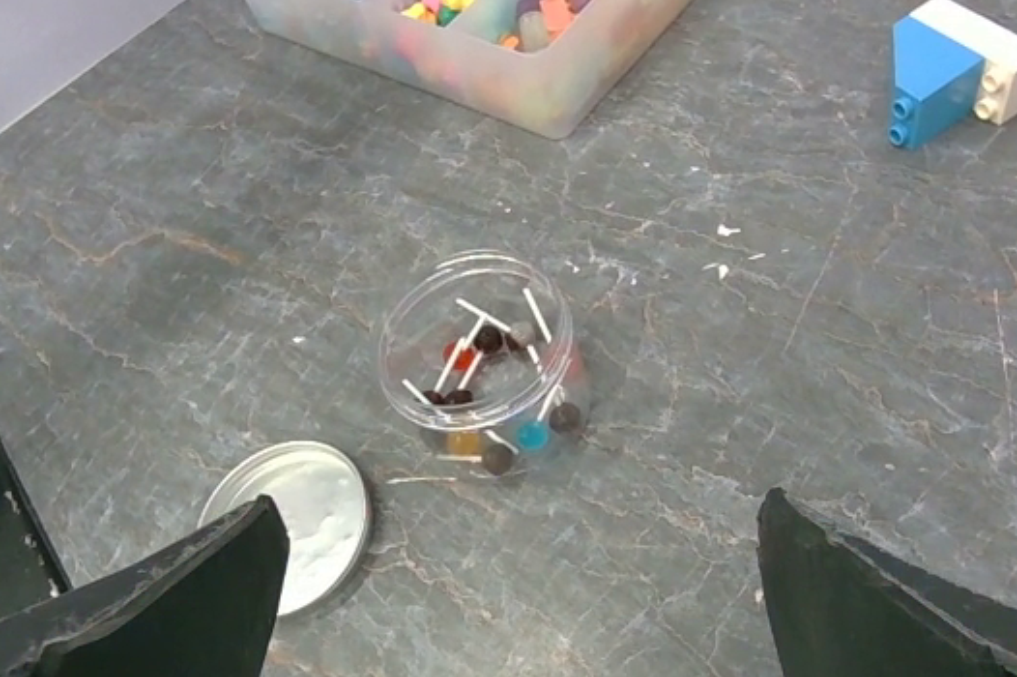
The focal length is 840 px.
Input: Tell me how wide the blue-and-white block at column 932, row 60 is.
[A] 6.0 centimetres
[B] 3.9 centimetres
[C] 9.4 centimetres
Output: B
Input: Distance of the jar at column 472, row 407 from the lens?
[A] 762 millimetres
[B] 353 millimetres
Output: B
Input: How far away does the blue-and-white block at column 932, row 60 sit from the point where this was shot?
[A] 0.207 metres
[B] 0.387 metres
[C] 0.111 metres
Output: B
